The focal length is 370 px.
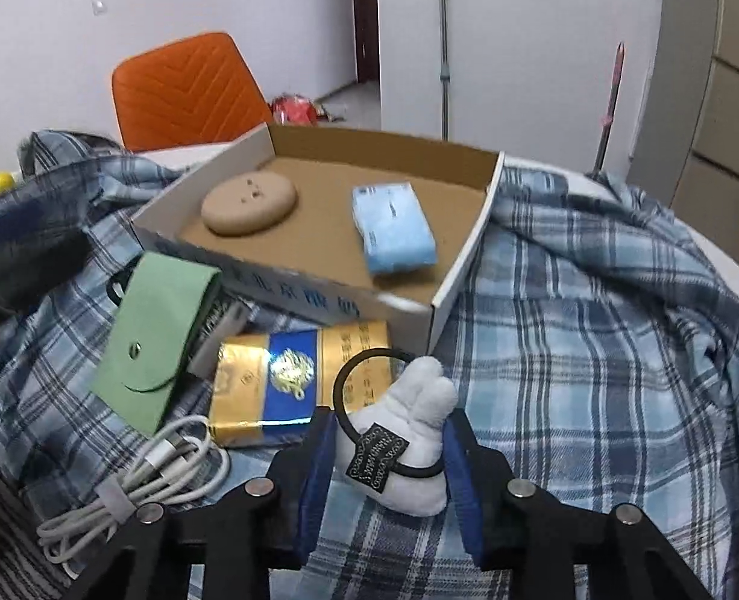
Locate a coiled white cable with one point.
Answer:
[144,487]

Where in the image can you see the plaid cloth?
(597,370)

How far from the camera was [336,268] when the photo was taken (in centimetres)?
24.1

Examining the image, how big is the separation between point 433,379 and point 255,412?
0.275 ft

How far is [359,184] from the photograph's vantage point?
31.7 cm

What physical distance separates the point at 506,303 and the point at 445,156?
147 millimetres

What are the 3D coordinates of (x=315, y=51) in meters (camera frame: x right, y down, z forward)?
(-0.511, -2.283, 2.818)

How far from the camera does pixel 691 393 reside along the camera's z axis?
0.143m

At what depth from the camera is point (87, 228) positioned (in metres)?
0.297

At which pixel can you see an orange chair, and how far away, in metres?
[186, 88], 0.738 metres

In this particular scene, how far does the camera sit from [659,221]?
0.682 feet

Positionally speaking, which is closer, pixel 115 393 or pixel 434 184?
pixel 115 393

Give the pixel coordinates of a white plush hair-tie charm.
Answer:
[414,431]

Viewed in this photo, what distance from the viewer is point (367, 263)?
220mm

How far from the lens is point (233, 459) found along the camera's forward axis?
0.154 meters

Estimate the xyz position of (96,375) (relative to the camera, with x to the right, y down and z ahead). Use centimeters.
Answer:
(-17.0, 4.3, 18.1)

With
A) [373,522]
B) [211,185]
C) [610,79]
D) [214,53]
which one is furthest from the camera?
[610,79]

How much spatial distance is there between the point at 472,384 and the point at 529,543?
0.122 meters

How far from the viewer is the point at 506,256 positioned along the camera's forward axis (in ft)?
0.818

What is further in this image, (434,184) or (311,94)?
(311,94)

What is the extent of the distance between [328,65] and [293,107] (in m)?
1.363
